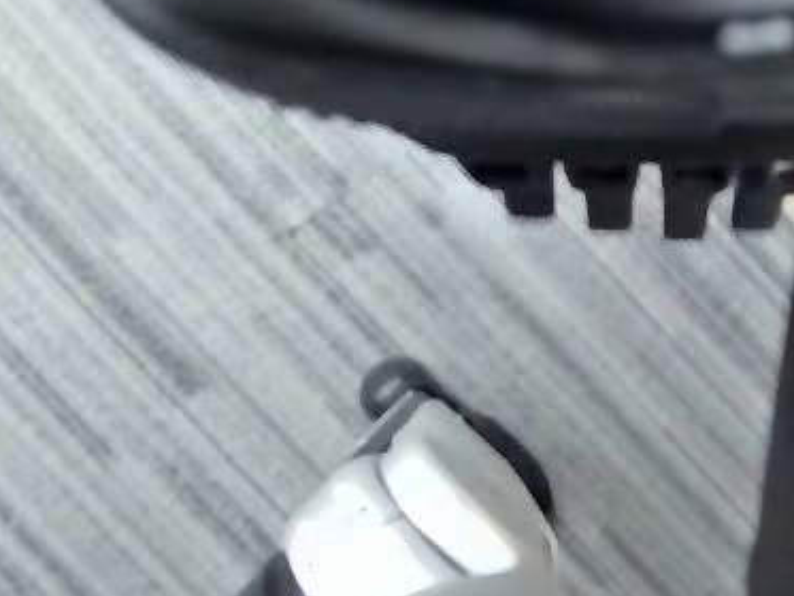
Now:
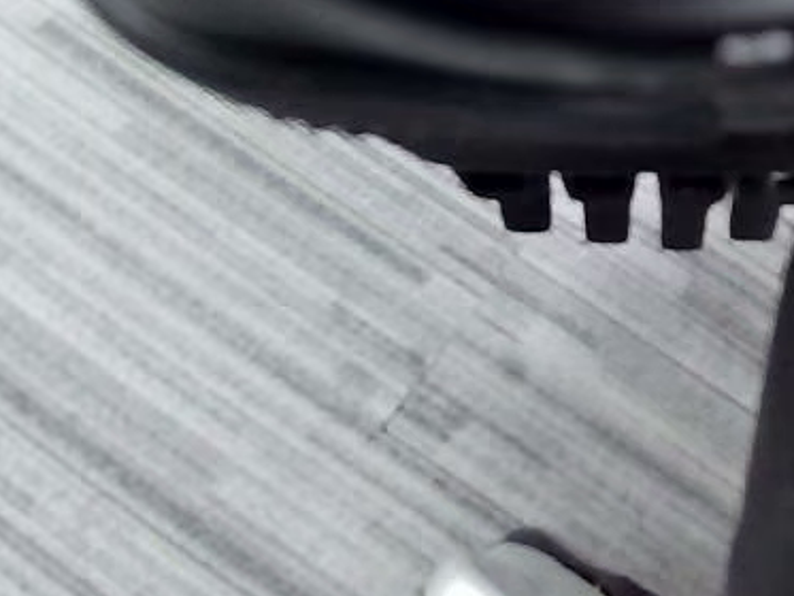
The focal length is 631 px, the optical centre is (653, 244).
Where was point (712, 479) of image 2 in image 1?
[593, 360]
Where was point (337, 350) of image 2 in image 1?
[263, 146]
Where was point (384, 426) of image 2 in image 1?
[292, 229]
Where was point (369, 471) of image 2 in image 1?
[267, 265]
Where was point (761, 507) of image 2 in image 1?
on the gripper
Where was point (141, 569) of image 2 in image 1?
[23, 294]
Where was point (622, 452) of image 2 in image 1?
[516, 314]
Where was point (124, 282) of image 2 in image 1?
[67, 23]
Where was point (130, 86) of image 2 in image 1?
out of view
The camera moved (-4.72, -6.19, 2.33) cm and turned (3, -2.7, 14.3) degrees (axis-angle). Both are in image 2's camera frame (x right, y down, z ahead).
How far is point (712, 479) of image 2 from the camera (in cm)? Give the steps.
Same point in image 1: (593, 360)
Lens distortion: small
Without the rotation = (593, 360) rotated by (-3, 2.7, -14.3) degrees = (657, 402)
Parallax in y = 402 - 479 = -77 px
Pixels from centre = 402 - 244 = 158 px
Depth = (focal length · move down - pixels from centre · move ahead) / parallax = (631 · (-6.19) - 158 · 2.33) / (-77) = (-3905.89 - 368.14) / (-77) = -4274.03 / (-77) = 55.5 cm
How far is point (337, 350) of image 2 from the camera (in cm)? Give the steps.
Same point in image 1: (263, 146)
Lens distortion: small
Without the rotation = (263, 146) rotated by (-3, 2.7, -14.3) degrees = (296, 274)
Parallax in y = 274 - 350 = -76 px
Pixels from centre = 274 - 244 = 30 px
Depth = (focal length · move down - pixels from centre · move ahead) / parallax = (631 · (-6.19) - 30 · 2.33) / (-76) = (-3905.89 - 69.9) / (-76) = -3975.79 / (-76) = 52.3 cm
